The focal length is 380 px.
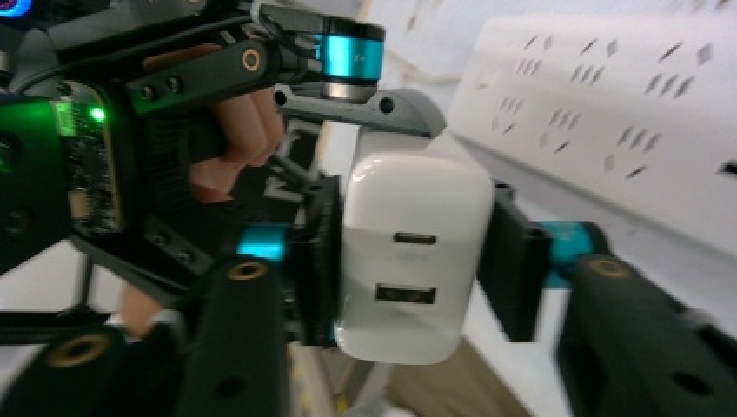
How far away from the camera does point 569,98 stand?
0.206 metres

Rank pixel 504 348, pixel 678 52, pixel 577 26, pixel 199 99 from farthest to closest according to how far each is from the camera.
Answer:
pixel 504 348 → pixel 577 26 → pixel 678 52 → pixel 199 99

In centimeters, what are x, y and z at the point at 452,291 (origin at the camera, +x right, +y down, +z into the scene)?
(2.1, 2.0, 9.2)

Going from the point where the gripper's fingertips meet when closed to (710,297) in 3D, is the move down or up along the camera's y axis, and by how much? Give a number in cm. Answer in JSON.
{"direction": "down", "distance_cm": 3.0}

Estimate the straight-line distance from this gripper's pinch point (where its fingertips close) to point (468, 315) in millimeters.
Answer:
193

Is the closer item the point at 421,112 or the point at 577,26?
the point at 421,112

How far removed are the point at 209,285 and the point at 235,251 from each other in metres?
0.012

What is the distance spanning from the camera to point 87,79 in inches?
4.75

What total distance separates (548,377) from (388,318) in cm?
17.3

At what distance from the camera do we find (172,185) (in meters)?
0.135

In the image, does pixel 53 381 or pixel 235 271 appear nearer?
pixel 53 381

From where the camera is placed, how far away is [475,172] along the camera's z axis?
0.084 metres

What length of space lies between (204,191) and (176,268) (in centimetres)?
3.4

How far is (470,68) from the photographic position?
281 millimetres

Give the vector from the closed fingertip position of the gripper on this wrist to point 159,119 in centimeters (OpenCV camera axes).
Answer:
(-7.8, -3.8, 1.2)

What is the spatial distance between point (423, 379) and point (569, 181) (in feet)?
1.341

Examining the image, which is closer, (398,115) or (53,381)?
(53,381)

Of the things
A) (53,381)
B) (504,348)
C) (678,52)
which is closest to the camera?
(53,381)

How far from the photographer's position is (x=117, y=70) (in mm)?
123

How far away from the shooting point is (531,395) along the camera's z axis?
225 millimetres

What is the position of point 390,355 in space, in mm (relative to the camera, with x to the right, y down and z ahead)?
(6, 38, 99)

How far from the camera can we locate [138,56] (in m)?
0.120

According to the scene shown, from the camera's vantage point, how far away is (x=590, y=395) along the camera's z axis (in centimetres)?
6.5

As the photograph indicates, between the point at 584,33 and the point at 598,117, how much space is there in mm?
52

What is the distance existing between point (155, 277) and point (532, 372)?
8.36 inches

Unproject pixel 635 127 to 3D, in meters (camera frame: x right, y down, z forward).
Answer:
(0.124, -0.038, 0.172)

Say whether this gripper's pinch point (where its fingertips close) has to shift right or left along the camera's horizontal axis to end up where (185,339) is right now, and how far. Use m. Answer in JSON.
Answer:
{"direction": "left", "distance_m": 0.042}
